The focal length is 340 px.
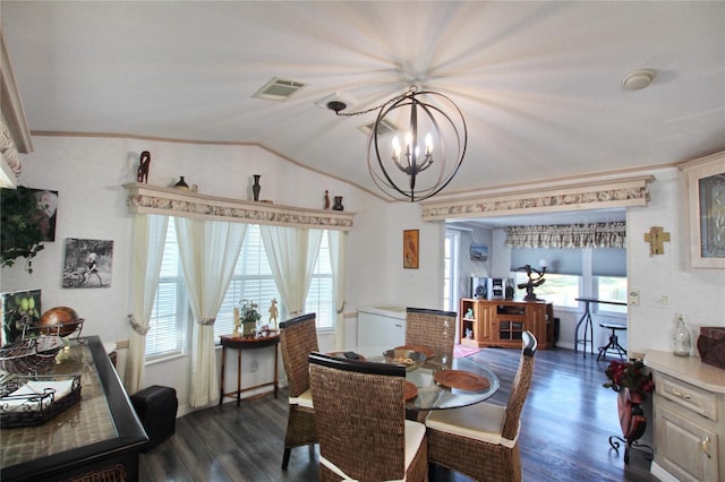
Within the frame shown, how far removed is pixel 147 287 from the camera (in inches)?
122

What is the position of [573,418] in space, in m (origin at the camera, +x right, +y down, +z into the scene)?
(2.13, 1.78, 3.40)

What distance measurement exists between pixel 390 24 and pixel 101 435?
2107 millimetres

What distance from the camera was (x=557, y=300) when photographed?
259 inches

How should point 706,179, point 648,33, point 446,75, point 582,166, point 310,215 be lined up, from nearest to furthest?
point 648,33 < point 446,75 < point 706,179 < point 582,166 < point 310,215

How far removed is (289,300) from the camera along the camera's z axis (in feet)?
13.4

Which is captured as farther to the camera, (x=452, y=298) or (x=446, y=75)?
(x=452, y=298)

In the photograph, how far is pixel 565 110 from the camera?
2.40 metres

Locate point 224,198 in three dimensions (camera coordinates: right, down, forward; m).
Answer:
(-1.42, -0.44, 3.48)

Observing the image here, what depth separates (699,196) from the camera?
8.51 ft

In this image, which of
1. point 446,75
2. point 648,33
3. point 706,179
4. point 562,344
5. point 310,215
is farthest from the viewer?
point 562,344

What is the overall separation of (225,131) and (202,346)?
2149mm

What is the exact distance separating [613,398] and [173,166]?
5446 millimetres

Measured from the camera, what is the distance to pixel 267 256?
3980mm

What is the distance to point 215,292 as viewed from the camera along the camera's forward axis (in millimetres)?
3510

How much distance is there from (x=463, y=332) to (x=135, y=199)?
19.3 ft

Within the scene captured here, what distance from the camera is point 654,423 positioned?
2.56m

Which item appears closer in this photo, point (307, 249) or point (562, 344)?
point (307, 249)

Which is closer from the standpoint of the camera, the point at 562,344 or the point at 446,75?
the point at 446,75

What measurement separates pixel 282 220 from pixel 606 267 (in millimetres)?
5736

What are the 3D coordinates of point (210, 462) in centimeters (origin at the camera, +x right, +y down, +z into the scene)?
(-116, 168, 257)

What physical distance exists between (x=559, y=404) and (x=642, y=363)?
1271 mm

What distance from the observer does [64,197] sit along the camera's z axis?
8.98 feet
